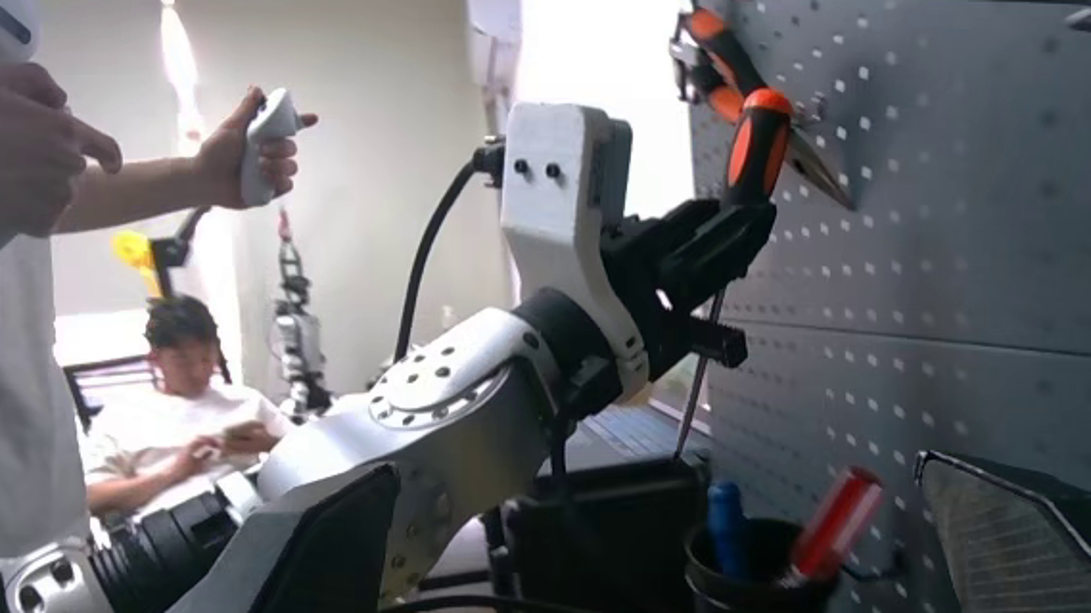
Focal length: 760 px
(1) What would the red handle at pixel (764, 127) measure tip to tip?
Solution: 0.050 metres
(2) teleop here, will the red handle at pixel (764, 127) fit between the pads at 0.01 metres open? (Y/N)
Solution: N
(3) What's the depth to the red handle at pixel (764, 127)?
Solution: 0.328 metres
